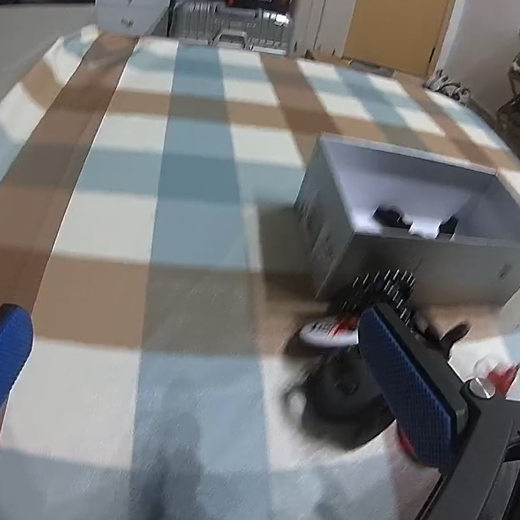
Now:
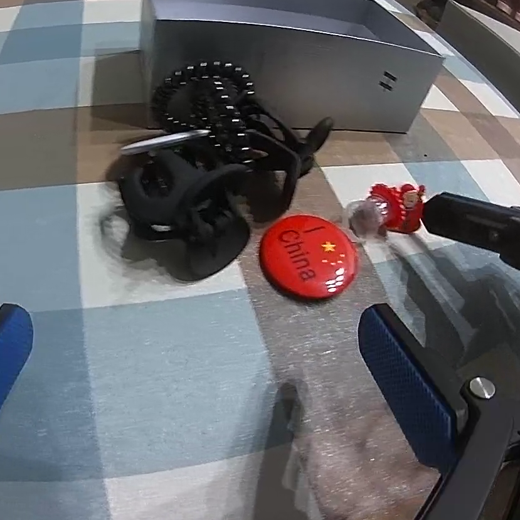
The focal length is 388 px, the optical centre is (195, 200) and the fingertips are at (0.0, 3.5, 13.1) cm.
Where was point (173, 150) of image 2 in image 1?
[358, 354]
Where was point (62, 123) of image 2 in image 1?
[238, 290]
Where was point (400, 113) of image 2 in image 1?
[505, 291]
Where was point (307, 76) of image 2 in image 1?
[449, 272]
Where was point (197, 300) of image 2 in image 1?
[354, 464]
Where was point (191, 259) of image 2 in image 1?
[359, 437]
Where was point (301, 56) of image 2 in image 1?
[449, 259]
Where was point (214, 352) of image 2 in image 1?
[363, 504]
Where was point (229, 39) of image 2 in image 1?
[403, 250]
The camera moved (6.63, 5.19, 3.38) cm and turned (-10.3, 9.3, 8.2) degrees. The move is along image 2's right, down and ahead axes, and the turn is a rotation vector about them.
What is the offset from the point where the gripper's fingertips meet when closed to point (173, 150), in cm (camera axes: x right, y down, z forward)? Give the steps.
Match in image 1: (358, 354)
Lens distortion: too large to triangulate
Depth ≈ 15.9 cm
Right of the camera = (x - centre x) · depth / focal length = (173 - 195) · 15.9 / 388 = -0.9 cm
Down from the camera = (y - centre y) · depth / focal length = (150 - 200) · 15.9 / 388 = -2.0 cm
Offset = (right, down, depth) - fingertips = (-0.9, -2.0, 15.9) - (0.0, 3.5, 13.1) = (-0.9, -5.5, 2.8) cm
Is that point where the fingertips would close? no
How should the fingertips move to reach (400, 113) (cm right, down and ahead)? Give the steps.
Match in image 1: (505, 291)
Lens distortion: too large to triangulate
Depth ≈ 22.6 cm
Right of the camera ≈ 13.6 cm
Down from the camera ≈ -5.8 cm
Offset = (right, down, depth) - fingertips = (13.6, -5.8, 22.6) - (0.0, 3.5, 13.1) = (13.6, -9.3, 9.5) cm
Is that point where the fingertips would close? no
